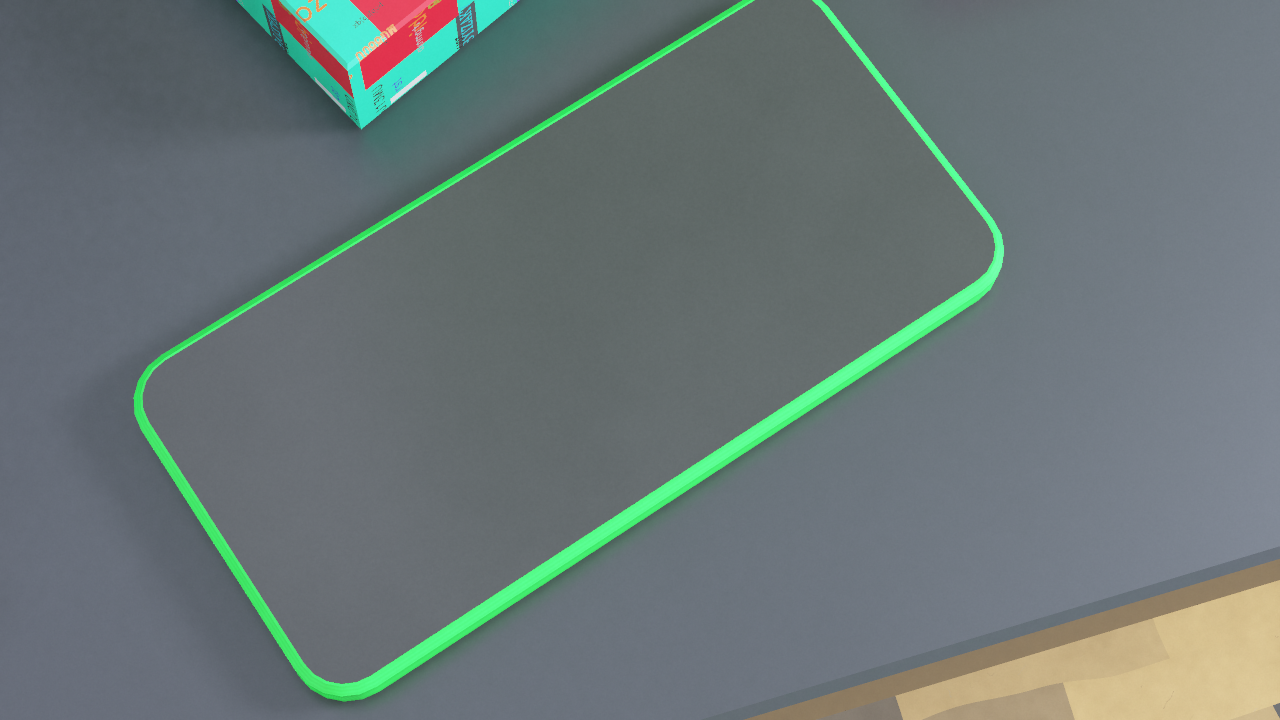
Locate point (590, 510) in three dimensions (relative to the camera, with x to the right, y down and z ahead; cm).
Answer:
(-0.9, 2.8, 45.9)

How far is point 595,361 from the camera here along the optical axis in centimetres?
46.9

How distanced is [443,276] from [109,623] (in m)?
0.091

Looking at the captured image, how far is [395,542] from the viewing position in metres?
0.457

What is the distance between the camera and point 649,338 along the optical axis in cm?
47.1

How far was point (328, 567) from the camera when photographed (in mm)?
455

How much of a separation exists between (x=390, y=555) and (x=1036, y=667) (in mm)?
863

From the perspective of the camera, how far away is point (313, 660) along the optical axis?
1.475 feet

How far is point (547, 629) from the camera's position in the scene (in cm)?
46.0

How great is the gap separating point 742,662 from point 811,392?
53 millimetres

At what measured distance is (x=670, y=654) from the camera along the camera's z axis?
0.459m

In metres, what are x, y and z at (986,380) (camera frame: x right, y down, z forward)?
(0.068, 0.004, 0.478)

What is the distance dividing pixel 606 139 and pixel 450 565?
0.300 feet

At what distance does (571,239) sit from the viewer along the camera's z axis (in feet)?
1.565
